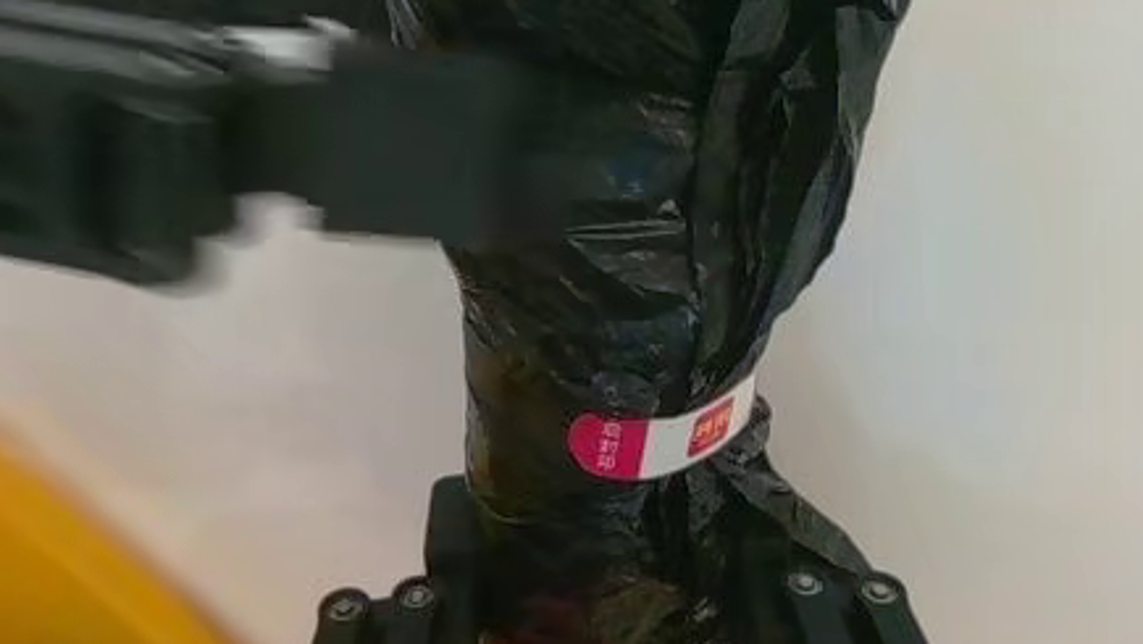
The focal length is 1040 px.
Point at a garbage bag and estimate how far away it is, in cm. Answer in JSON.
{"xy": [624, 180], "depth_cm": 11.7}
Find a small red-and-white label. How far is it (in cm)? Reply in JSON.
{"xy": [660, 437], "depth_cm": 14.1}
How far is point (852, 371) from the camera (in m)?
0.203
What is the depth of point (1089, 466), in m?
0.185
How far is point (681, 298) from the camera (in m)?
0.128
